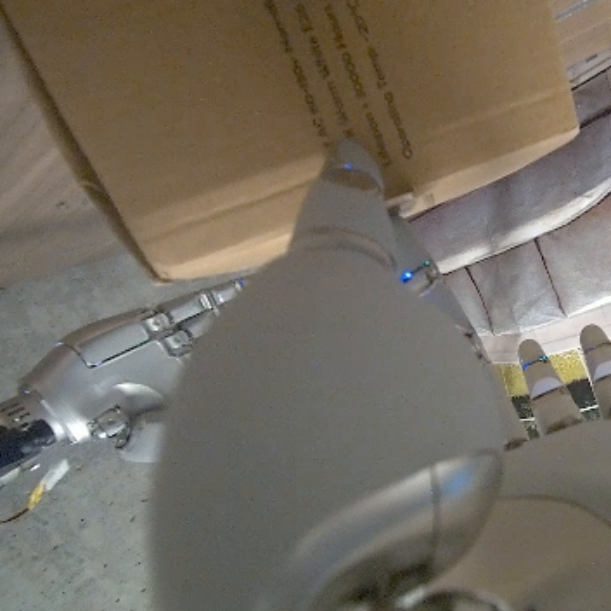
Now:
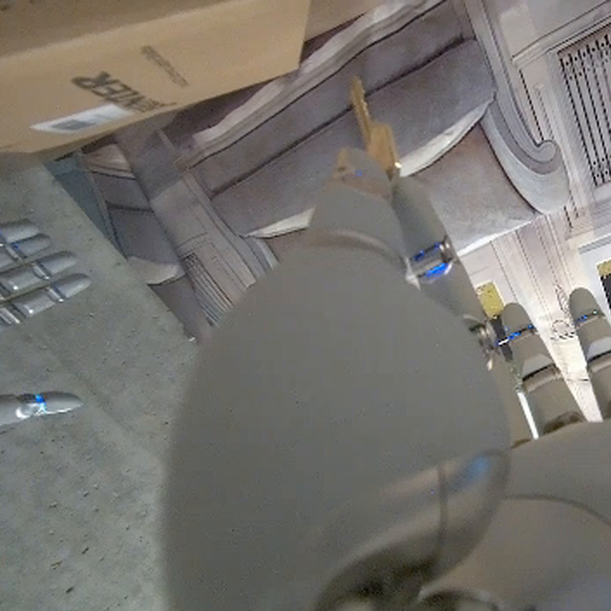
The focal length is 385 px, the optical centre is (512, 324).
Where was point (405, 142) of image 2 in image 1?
[544, 204]
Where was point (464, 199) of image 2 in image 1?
[596, 258]
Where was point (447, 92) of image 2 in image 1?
[591, 157]
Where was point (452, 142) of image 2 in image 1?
[591, 204]
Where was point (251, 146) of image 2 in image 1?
hidden
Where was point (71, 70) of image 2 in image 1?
hidden
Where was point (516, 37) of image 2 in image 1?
out of view
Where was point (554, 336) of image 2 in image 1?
out of view
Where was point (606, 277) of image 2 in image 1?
out of view
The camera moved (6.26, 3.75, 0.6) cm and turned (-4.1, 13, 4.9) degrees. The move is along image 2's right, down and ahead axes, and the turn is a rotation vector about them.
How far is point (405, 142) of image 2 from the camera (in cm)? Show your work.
In image 1: (544, 204)
Lens distortion: small, but non-square pixels can throw off triangulation
Depth by eye: about 62.1 cm
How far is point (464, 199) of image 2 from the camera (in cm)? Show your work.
In image 1: (596, 258)
Lens distortion: small, but non-square pixels can throw off triangulation
Depth by eye: about 66.0 cm
